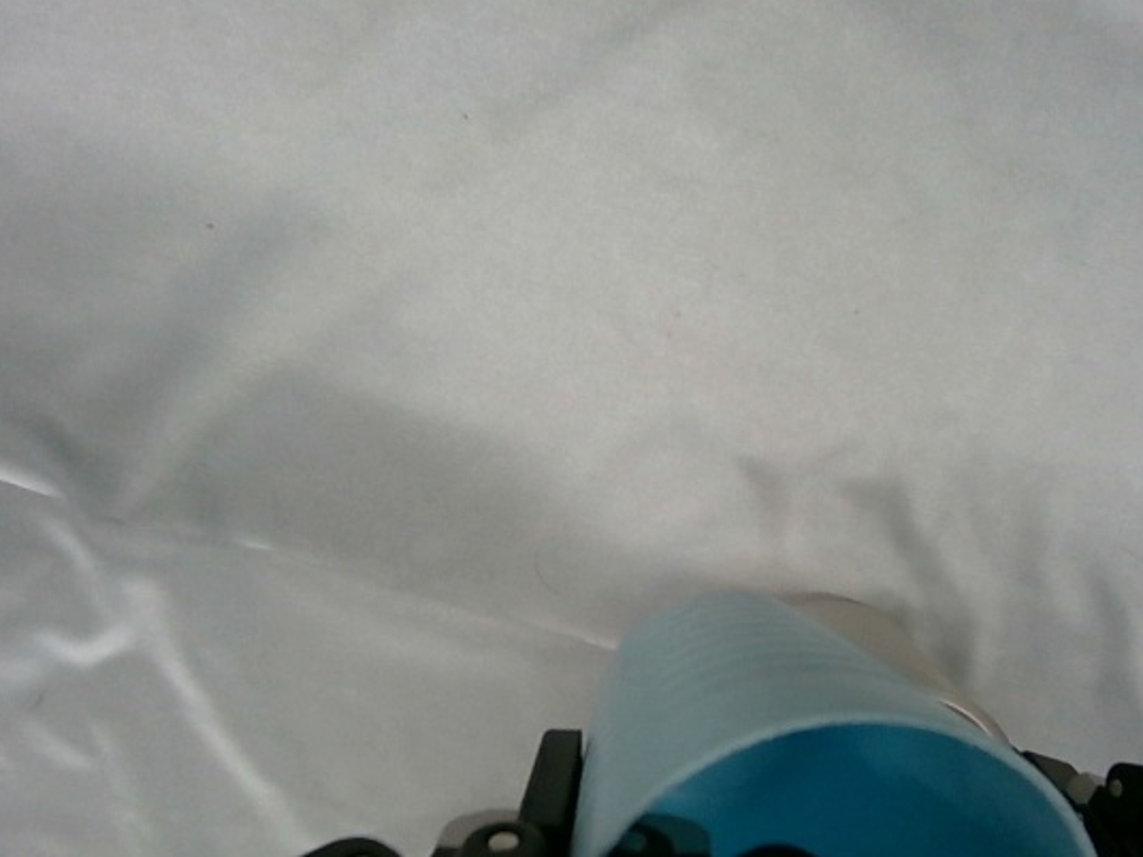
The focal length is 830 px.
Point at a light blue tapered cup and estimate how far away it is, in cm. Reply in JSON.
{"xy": [749, 725], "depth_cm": 12.3}
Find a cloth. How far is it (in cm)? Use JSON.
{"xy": [423, 327], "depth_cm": 31.4}
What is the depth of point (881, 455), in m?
0.332
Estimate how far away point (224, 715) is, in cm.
35.0
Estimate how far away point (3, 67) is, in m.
0.287
